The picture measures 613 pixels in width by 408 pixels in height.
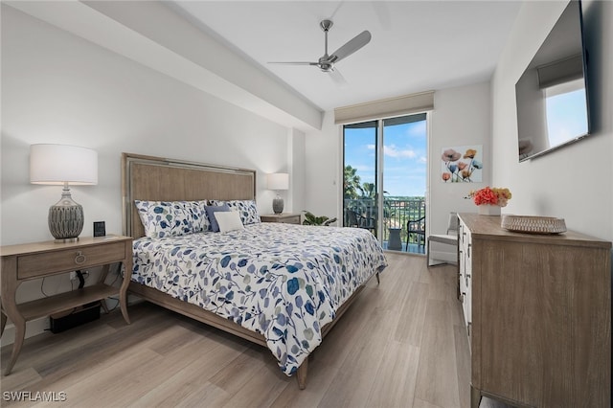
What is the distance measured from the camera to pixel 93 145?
7.80ft

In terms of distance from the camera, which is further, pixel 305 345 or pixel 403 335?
pixel 403 335

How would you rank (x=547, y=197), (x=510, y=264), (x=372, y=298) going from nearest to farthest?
(x=510, y=264), (x=547, y=197), (x=372, y=298)

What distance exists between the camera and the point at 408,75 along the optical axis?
3711 mm

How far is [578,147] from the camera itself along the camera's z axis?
1.33 meters

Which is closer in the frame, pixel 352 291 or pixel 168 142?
pixel 352 291

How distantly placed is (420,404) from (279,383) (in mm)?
793

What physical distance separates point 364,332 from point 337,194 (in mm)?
3493

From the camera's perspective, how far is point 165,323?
223cm

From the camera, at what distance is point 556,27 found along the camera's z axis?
1.42m

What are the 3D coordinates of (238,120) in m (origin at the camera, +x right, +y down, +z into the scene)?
(-1.09, -1.35, 4.02)

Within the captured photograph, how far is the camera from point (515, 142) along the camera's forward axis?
249cm

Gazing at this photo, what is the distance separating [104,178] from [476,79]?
5084 millimetres

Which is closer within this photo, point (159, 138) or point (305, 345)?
point (305, 345)

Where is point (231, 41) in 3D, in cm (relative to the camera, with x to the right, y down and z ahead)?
(-88, -190, 292)

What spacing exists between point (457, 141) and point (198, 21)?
401cm

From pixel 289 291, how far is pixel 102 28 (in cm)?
270

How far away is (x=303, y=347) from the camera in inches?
56.8

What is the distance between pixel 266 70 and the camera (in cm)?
360

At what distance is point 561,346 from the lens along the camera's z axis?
1065 millimetres

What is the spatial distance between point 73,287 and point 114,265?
13.2 inches

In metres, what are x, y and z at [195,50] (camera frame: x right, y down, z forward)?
(-1.18, -1.64, 2.67)

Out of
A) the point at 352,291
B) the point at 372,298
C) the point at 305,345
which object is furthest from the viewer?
the point at 372,298
